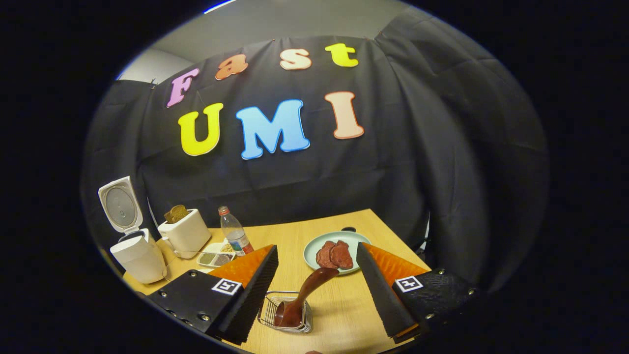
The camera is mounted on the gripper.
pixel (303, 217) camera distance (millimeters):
776
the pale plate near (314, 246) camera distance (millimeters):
430
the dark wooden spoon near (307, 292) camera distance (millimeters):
143
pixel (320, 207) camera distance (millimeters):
771
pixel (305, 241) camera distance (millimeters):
486
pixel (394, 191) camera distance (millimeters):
747
